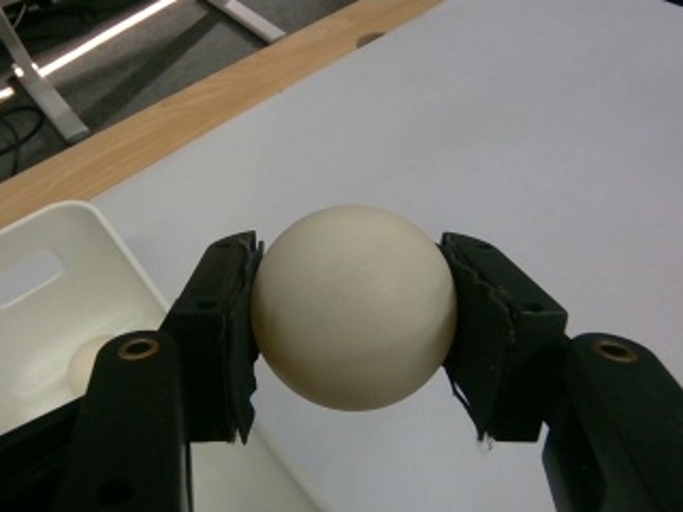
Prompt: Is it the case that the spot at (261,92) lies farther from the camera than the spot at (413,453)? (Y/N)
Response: Y

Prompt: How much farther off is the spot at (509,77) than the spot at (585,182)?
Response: From the viewpoint, the spot at (509,77) is farther than the spot at (585,182) by approximately 7.7 cm.

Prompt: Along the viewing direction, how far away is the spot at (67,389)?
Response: The distance from the camera to the spot at (67,389) is 25.9 cm.

